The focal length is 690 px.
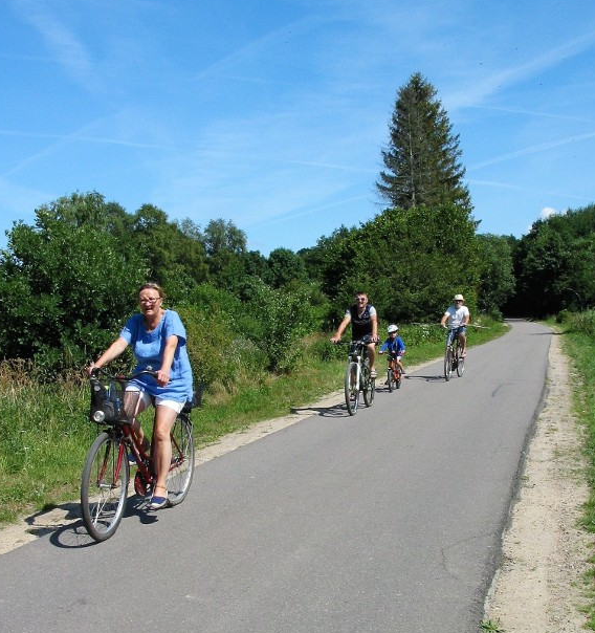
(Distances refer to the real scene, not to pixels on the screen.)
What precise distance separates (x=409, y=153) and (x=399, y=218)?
10927 millimetres

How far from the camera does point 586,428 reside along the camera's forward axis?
31.1ft

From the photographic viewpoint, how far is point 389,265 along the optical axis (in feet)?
128

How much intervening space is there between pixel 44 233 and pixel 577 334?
3170cm

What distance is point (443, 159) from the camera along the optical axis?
53762mm

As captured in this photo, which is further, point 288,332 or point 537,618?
point 288,332

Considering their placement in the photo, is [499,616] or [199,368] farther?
[199,368]

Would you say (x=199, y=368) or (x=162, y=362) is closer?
(x=162, y=362)

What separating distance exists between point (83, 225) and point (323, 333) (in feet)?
61.9

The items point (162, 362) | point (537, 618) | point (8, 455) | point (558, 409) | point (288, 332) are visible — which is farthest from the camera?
point (288, 332)

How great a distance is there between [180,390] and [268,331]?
9843 millimetres

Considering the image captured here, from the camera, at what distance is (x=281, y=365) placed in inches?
615

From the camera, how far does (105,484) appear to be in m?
5.21

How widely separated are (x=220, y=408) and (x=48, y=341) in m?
3.99

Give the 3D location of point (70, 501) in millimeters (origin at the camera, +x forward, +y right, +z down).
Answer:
(6186, -2048, 1671)

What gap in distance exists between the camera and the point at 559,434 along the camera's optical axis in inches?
361

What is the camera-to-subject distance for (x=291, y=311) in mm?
15675

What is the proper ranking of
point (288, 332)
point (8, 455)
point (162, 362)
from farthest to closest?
1. point (288, 332)
2. point (8, 455)
3. point (162, 362)

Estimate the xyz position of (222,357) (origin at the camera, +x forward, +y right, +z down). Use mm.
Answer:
(13345, -1456, 806)

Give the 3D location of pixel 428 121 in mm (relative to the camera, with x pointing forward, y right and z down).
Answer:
(53381, 10202, -15143)

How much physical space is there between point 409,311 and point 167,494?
112 feet

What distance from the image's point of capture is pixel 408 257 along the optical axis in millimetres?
39311

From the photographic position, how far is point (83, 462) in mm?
7423
